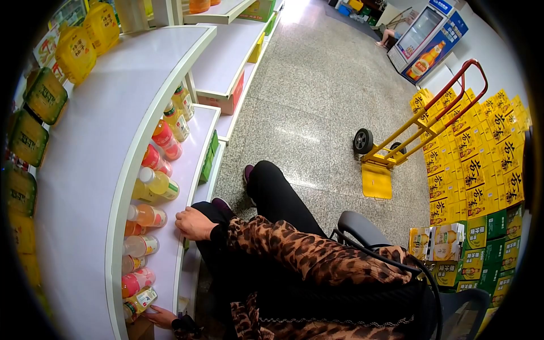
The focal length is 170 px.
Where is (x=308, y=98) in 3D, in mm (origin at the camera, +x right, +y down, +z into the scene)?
(291, -578, 1324)

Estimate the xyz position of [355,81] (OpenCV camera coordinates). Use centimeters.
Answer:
(90.1, -95.2, 157.7)

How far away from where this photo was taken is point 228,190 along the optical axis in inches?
38.33

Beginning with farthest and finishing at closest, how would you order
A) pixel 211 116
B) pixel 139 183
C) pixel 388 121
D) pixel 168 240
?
pixel 388 121, pixel 211 116, pixel 168 240, pixel 139 183

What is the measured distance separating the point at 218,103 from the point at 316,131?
706mm

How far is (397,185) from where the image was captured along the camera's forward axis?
1286mm

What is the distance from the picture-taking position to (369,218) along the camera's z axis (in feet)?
3.685

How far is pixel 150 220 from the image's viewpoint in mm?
369

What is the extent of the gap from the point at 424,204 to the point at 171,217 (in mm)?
2132

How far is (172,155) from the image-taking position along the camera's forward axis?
509 mm

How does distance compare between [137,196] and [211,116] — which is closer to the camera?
[137,196]

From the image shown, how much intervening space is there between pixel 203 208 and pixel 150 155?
0.795 feet

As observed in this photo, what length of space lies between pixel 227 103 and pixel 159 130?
0.637m

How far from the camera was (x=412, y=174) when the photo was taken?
4.525 ft

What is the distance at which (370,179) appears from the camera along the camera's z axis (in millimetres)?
1205

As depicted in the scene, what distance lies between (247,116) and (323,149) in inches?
22.77

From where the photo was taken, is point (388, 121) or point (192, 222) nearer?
point (192, 222)

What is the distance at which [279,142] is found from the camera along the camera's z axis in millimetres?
1132

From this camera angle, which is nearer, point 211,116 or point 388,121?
point 211,116

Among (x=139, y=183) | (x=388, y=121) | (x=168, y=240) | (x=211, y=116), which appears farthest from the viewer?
(x=388, y=121)

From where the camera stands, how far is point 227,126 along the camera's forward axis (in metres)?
1.023

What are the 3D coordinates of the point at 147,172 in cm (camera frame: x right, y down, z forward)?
(-29.5, 0.9, 33.2)

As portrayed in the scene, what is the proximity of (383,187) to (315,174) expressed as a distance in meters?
0.653
